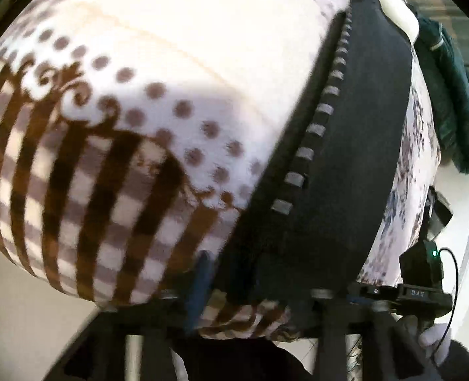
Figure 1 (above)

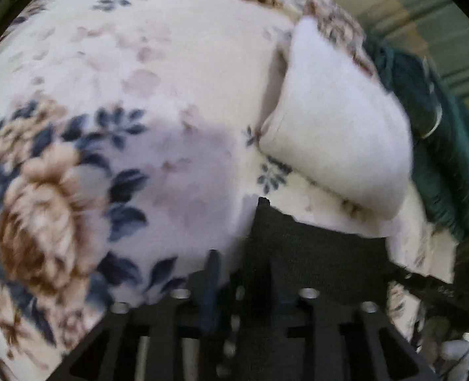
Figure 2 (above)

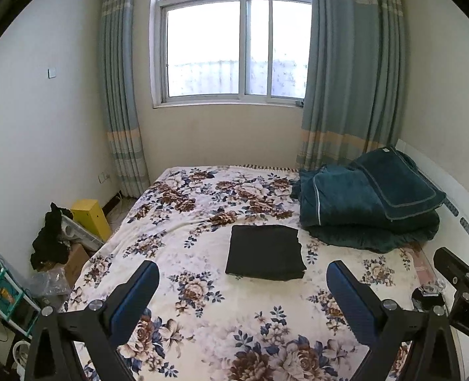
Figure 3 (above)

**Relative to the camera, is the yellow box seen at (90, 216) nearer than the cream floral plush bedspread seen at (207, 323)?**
no

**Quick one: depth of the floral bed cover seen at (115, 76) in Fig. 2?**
Around 4.3 inches.

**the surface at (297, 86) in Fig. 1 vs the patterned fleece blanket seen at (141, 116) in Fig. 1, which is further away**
The farther one is the surface at (297, 86) in Fig. 1.

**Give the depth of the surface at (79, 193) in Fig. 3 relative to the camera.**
It's about 54.7 inches away.

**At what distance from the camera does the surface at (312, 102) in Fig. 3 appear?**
The camera is 48.4 inches from the surface at (312, 102) in Fig. 3.

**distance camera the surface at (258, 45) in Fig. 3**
That's 50.0 inches.

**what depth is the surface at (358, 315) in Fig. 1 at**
2.3 inches, roughly.

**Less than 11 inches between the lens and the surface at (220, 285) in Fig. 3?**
no

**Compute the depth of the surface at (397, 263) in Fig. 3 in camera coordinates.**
Its depth is about 26.5 inches.

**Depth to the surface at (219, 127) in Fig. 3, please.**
Around 61.2 inches.

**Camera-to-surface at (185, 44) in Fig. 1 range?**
3.8 inches.

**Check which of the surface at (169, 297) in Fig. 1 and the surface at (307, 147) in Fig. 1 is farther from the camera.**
The surface at (307, 147) in Fig. 1 is farther.

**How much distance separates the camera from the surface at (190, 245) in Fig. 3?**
Close to 34.3 inches.

